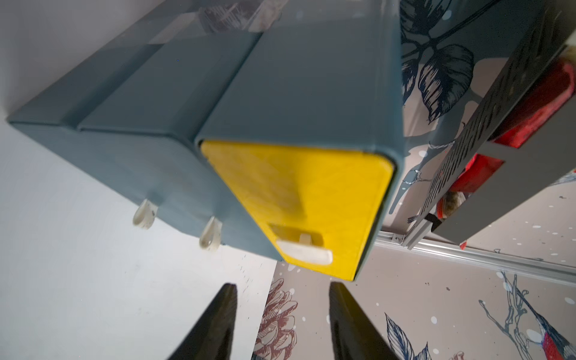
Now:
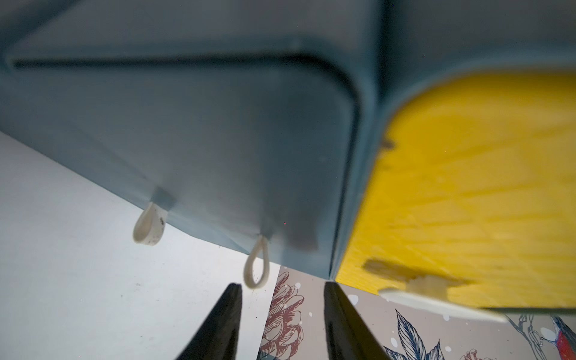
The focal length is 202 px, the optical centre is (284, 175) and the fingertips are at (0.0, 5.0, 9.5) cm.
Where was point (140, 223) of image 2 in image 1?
[137, 214]
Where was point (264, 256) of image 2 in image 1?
[215, 228]
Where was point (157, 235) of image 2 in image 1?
[149, 222]
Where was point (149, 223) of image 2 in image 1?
[143, 213]
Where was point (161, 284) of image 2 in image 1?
[155, 269]
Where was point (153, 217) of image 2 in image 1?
[146, 209]
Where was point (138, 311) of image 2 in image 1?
[137, 288]
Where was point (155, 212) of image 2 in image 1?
[148, 206]
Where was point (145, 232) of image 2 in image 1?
[140, 219]
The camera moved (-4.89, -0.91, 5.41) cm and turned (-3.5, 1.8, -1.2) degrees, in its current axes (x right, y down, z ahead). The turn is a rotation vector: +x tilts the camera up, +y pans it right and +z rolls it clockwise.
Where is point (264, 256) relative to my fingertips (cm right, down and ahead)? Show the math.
Same point in image 1: (215, 228)
Lens distortion: small
Corrected for the turn = (215, 228) rotated by (3.5, -1.8, 1.2) degrees = (208, 214)
Parallax in x = 208 − 264 = -56 px
Pixels from centre = 208 − 284 = -76 px
Depth = (focal length × move right − pixels from centre × move ahead) / parallax = (202 × (-4.89) − (-76) × 5.41) / (-56) = (-987.78 − (-411.16)) / (-56) = -576.62 / (-56) = 10.3 cm
Right of the camera ≈ -1.0 cm
Down from the camera ≈ 3.8 cm
From the fingertips = (right, down, depth) − fingertips = (-1.0, 3.8, 10.3) − (0.0, 5.0, 9.5) = (-1.0, -1.2, 0.8) cm
Between the fingers? maybe
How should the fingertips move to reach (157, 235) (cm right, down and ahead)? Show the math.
Same point in image 1: (149, 222)
Lens distortion: small
Corrected for the turn = (149, 222) rotated by (3.5, -1.8, 1.2) degrees = (140, 207)
Parallax in y = 207 − 235 = -28 px
Pixels from centre = 207 − 175 = 32 px
Depth = (focal length × move down − pixels from centre × move ahead) / parallax = (202 × (-0.91) − 32 × 5.41) / (-28) = (-183.82 − 173.12) / (-28) = -356.94 / (-28) = 12.7 cm
Right of the camera ≈ -7.9 cm
Down from the camera ≈ 3.5 cm
From the fingertips = (right, down, depth) − fingertips = (-7.9, 3.5, 12.7) − (0.0, 5.0, 9.5) = (-7.9, -1.5, 3.2) cm
Between the fingers? no
